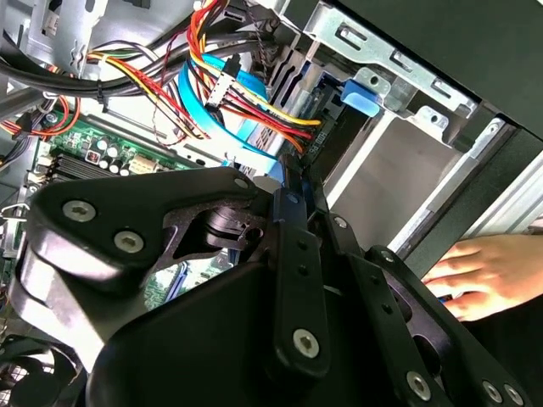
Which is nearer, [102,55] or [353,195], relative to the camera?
[102,55]

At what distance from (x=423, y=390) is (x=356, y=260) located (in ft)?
0.130

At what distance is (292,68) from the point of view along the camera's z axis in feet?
0.677

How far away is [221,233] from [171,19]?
0.222 meters

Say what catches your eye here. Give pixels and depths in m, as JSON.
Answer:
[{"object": "blue bracket", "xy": [362, 99], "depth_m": 0.142}]

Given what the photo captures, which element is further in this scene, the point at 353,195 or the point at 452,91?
the point at 353,195

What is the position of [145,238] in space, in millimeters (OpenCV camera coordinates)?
(-27, 8, 73)

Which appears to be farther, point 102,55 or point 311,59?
point 102,55

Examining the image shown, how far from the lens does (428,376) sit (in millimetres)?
70

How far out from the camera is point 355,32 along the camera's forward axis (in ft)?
0.405

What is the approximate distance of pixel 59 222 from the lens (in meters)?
0.066

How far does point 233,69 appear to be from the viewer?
0.436 ft

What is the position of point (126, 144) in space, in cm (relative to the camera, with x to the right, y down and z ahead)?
(-12.5, -5.0, 29.0)

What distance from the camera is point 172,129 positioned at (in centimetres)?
29.1

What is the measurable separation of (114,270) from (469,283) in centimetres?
41.8

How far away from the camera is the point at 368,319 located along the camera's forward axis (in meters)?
0.079

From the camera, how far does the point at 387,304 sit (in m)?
0.086
